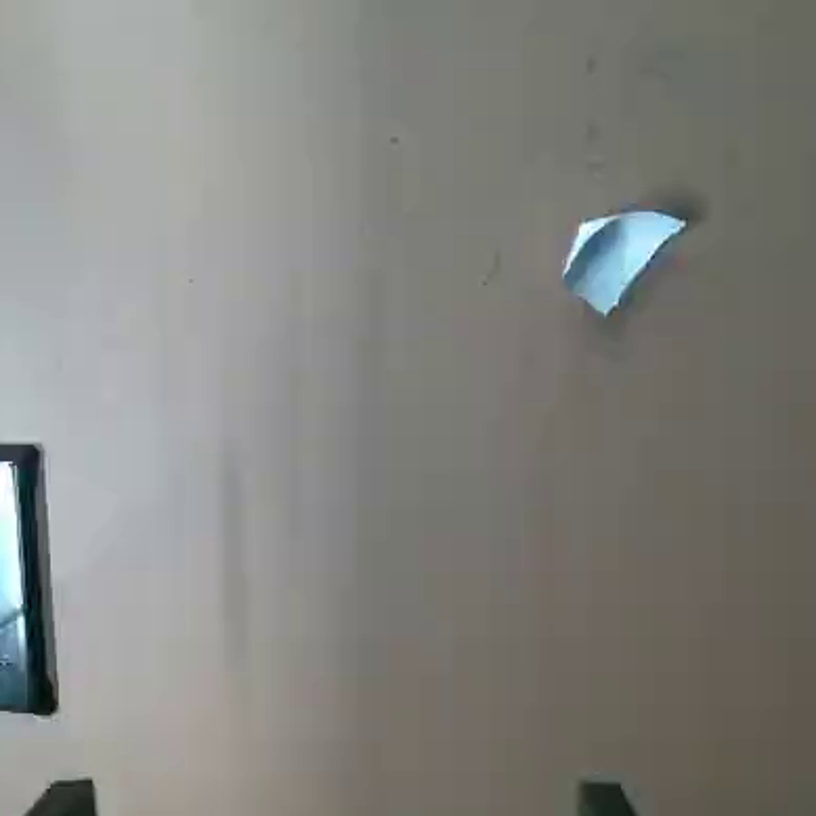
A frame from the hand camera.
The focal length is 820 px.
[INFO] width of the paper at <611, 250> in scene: 60 millimetres
